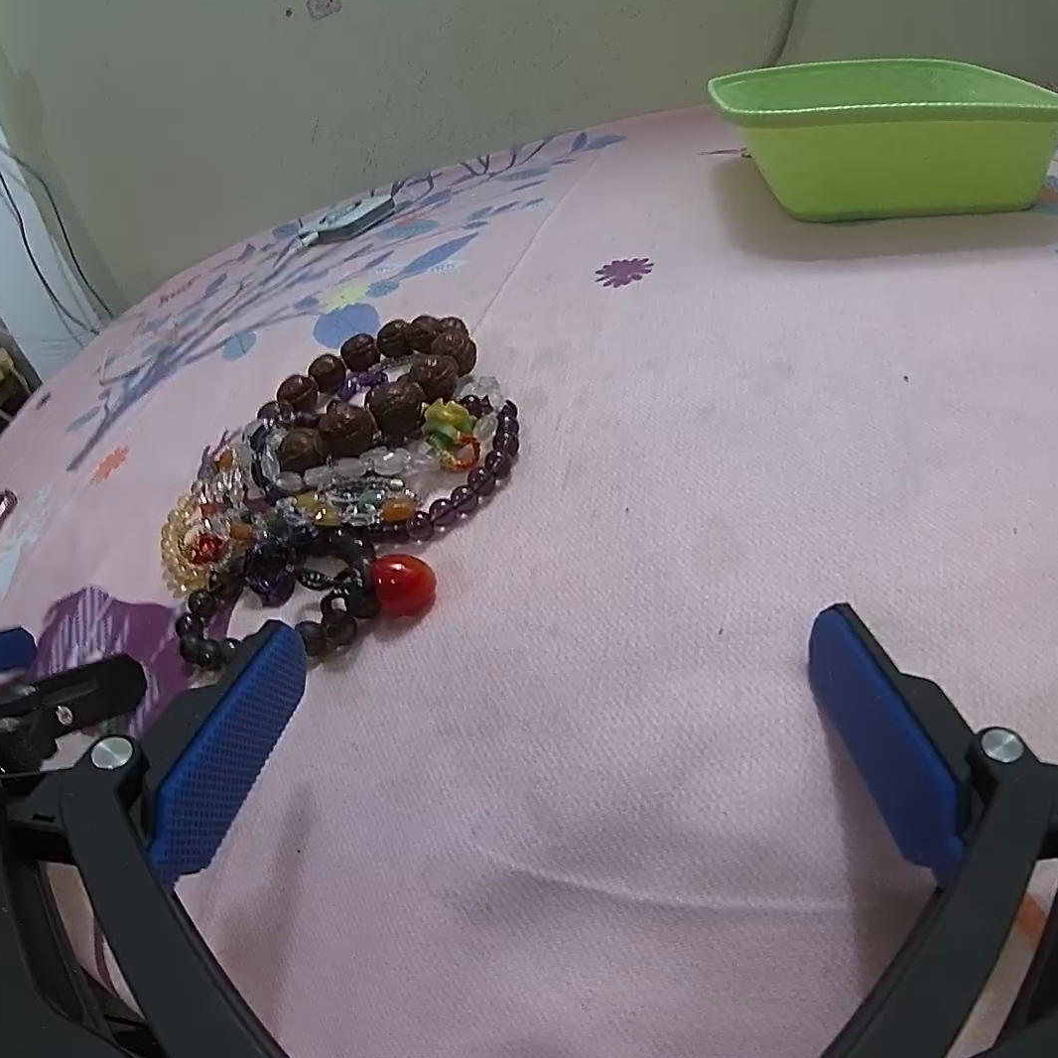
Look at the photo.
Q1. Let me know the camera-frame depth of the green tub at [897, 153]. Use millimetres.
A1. 199 millimetres.

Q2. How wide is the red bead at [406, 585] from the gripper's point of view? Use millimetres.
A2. 16 millimetres.

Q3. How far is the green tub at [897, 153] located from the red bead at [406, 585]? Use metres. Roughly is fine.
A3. 0.24 metres.

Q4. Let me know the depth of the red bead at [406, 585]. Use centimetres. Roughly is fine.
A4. 14 centimetres.

